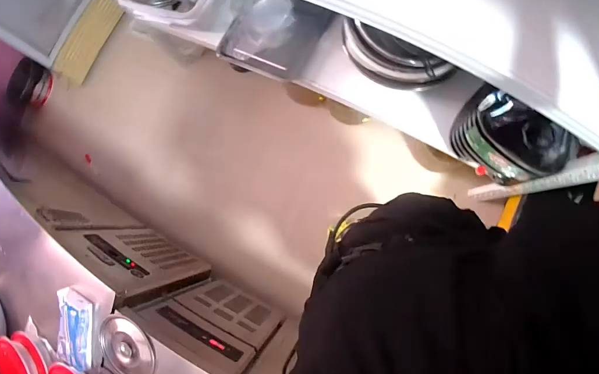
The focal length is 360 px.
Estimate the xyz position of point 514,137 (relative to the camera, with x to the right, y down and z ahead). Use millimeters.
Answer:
(406, -100, 593)

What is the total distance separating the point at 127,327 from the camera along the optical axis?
682 mm

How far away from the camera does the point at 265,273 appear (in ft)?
4.547

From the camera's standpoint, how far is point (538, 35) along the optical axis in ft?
1.454

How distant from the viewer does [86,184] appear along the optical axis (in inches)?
61.34

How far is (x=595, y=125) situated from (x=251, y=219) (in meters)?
1.335

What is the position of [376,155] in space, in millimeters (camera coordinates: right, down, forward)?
(298, -125, 1366)

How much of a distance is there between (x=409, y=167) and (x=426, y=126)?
1.317ft

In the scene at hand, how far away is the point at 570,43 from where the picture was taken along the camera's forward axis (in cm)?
43.1

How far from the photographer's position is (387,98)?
0.938 m

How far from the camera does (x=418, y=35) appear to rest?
0.490 meters

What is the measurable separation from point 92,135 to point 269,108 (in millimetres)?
940

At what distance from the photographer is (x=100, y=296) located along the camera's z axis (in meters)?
0.685

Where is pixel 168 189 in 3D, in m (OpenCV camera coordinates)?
(-0.603, 0.008, 1.553)

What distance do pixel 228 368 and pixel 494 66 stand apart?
2.567 feet

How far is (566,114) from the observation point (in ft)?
1.393

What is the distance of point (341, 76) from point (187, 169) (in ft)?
3.044
